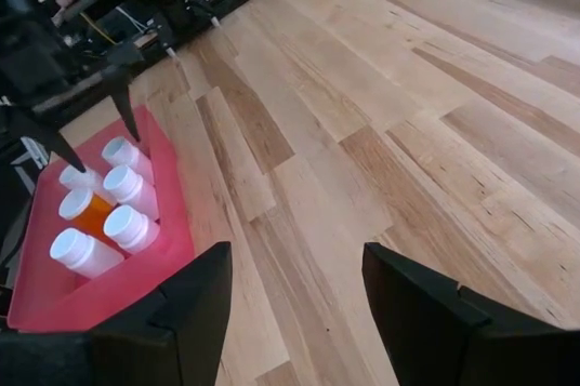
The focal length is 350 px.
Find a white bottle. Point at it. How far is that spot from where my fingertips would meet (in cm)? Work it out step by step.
Where the fingertips would meet: pixel (301, 254), depth ≈ 10.9 cm
White bottle: pixel (88, 257), depth ≈ 37.0 cm
Forward = object depth - fingertip depth = 37.0 - 10.9 = 26.1 cm
Right of the fingertips ≈ -20.0 cm
Down from the fingertips ≈ 4.8 cm
Distance = sqrt(forward^2 + right^2 + down^2) = sqrt(26.1^2 + (-20.0)^2 + 4.8^2) = 33.2 cm
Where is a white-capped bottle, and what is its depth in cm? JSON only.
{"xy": [76, 180], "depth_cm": 42.7}
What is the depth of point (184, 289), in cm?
7.5
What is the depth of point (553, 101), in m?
0.297
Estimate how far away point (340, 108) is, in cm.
40.6
